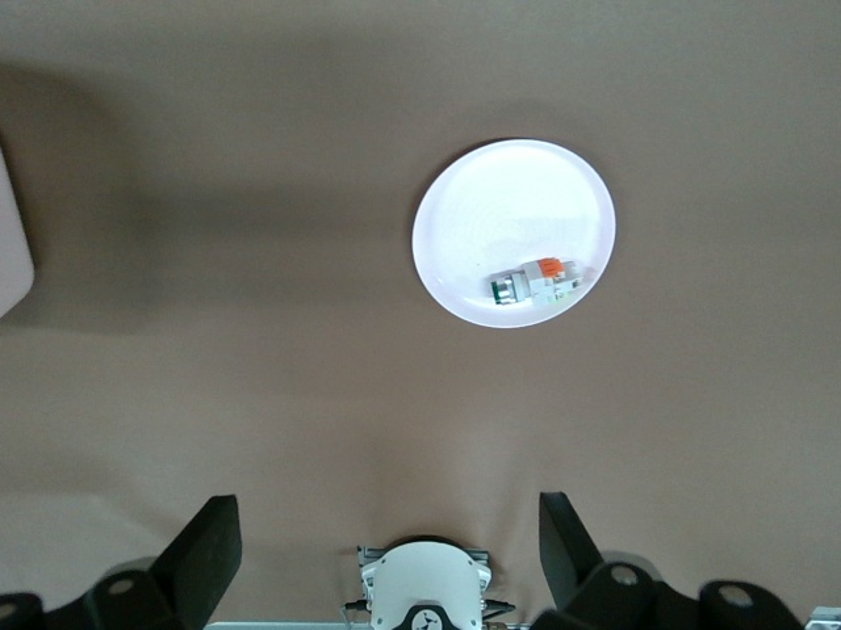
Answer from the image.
The plate at pixel (x=518, y=202) measures 7.3 in across.
